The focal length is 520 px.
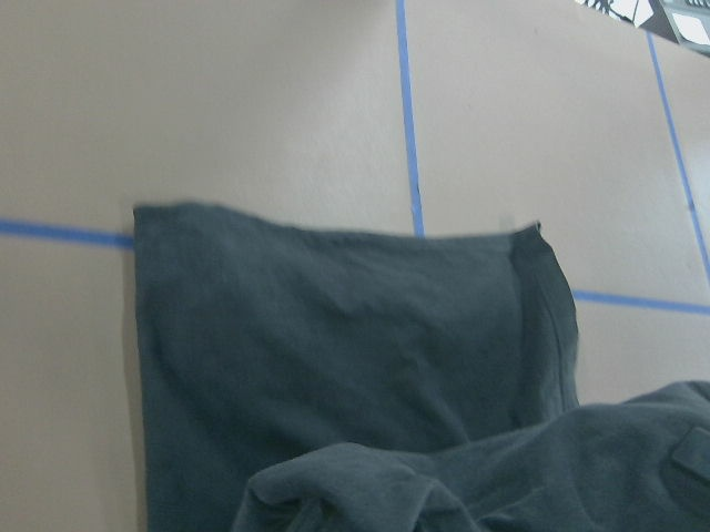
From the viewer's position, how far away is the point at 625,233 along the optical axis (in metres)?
0.56

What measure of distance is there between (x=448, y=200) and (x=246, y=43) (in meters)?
0.22

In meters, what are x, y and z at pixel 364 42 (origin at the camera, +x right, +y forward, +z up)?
(0.008, 0.491, 0.216)

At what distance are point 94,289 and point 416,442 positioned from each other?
0.802 ft

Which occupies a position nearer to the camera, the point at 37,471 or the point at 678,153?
the point at 37,471

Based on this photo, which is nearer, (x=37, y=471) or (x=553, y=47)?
(x=37, y=471)

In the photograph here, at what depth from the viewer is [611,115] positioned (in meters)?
0.62

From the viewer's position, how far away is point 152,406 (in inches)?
12.47

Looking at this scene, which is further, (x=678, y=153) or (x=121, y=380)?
(x=678, y=153)

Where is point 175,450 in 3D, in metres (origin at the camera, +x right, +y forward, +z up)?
(-0.109, 0.314, -0.111)

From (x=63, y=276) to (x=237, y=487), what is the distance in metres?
0.17

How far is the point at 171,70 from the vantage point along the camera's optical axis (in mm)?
398

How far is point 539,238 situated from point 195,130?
1.020 feet

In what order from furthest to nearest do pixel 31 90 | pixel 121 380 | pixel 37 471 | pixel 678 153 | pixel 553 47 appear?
1. pixel 678 153
2. pixel 553 47
3. pixel 31 90
4. pixel 121 380
5. pixel 37 471

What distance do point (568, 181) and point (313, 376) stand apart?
0.36 meters

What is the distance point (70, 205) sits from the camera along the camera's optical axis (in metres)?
0.34

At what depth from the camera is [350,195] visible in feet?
1.42

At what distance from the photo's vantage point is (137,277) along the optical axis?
334 millimetres

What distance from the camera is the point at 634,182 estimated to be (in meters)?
0.60

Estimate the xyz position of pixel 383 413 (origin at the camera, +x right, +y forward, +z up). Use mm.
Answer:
(20, 376, -106)

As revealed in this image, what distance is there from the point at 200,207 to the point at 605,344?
1.292 feet

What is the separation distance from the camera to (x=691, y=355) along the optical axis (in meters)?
0.55

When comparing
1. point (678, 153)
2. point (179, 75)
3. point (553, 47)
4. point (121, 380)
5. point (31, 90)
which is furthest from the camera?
point (678, 153)
